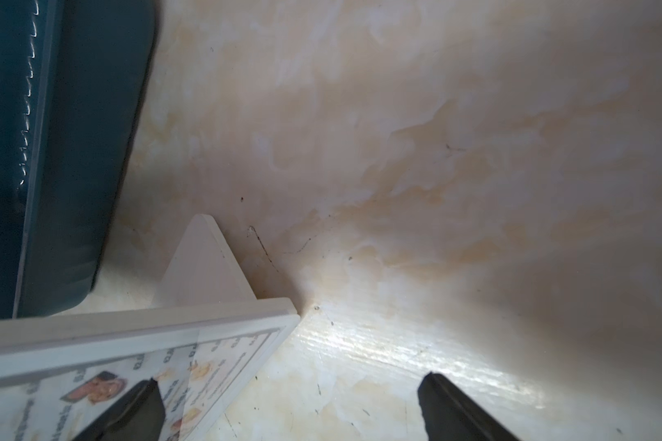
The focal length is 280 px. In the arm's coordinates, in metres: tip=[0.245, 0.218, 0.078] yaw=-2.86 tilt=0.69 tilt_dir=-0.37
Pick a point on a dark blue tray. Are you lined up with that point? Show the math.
Dark blue tray: at (48, 62)
Spot straight below the gripper: (361, 327)
Offset right in the image ≈ -0.168 m
Offset up in the image ≈ 0.142 m
Image right, in the arm's axes = (cos(yaw), sin(yaw)) = (cos(-2.86), sin(-2.86)) = (-0.961, -0.278)
Image up, in the arm's axes = (-sin(yaw), cos(yaw)) = (0.278, -0.961)
Move = offset right × image right + offset up × image up = -0.168 × (-0.961, -0.278) + 0.142 × (0.278, -0.961) = (0.201, -0.090) m
Goal = tip + move = (0.245, 0.218) + (0.201, -0.090) = (0.446, 0.128) m
Length of the move = √(0.201² + (-0.090)²) = 0.220 m
Lined up (within 0.02 m)? 0.220 ≥ 0.02, so no
